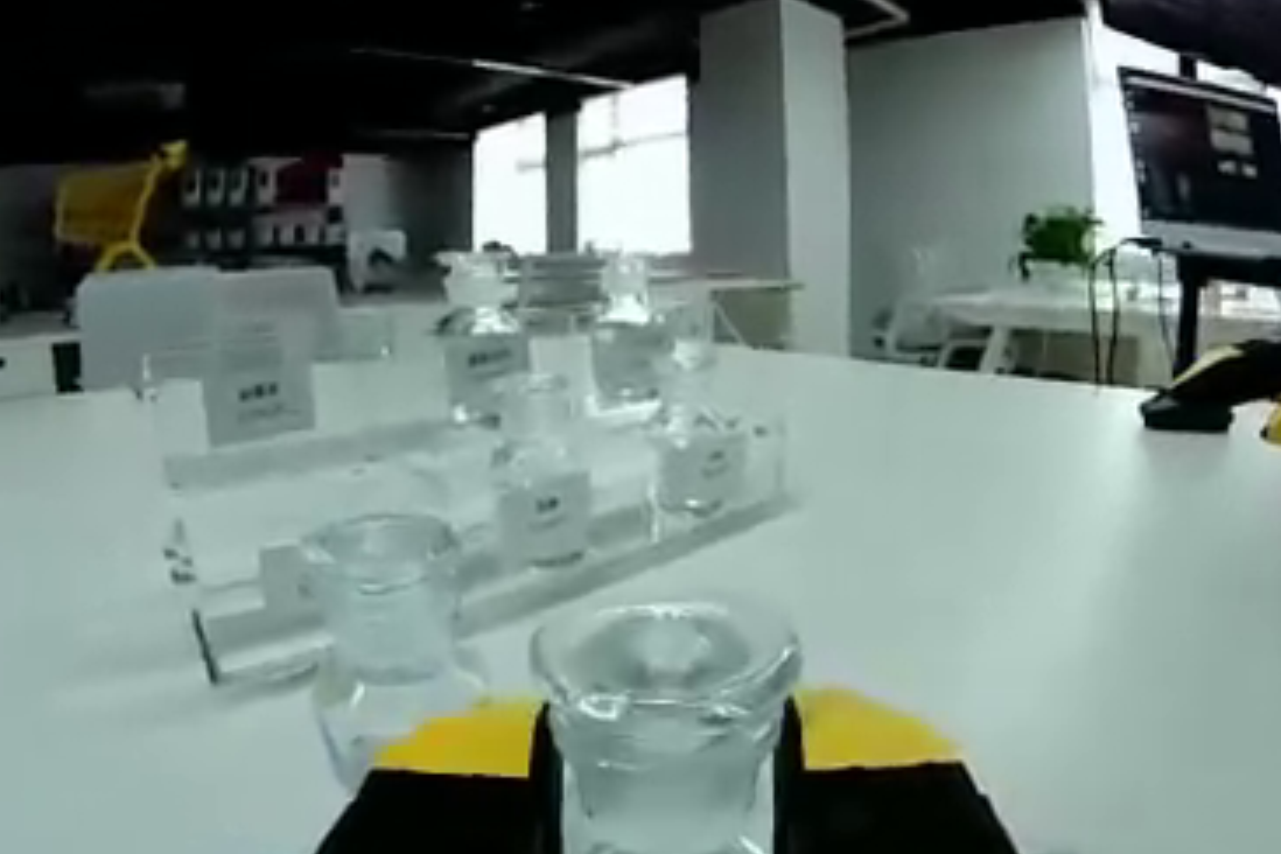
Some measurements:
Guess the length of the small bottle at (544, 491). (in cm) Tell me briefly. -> 8.9 centimetres or so.
